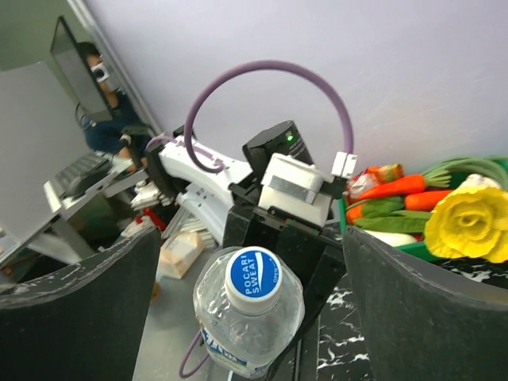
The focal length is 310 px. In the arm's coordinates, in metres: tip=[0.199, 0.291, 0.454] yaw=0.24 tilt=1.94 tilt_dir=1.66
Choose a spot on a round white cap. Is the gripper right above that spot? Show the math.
Round white cap: pixel (252, 282)
Where the gripper would land: (272, 273)
Error right in the image ≈ -0.010 m
Error up in the image ≈ -0.003 m
Image right, in the arm's axes = (cos(yaw), sin(yaw)) = (cos(0.24), sin(0.24)) = (0.971, 0.238)
Image up, in the arm's axes = (-sin(yaw), cos(yaw)) = (-0.238, 0.971)
Move = error right × image right + error up × image up = -0.010 × (0.971, 0.238) + (-0.003) × (-0.238, 0.971) = (-0.009, -0.005) m
New position = tip + move = (0.199, 0.291) + (-0.009, -0.005) = (0.190, 0.286) m
Distance to move = √((-0.009)² + (-0.005)²) = 0.010 m
Lined up (within 0.02 m)? 0.010 < 0.02, so yes
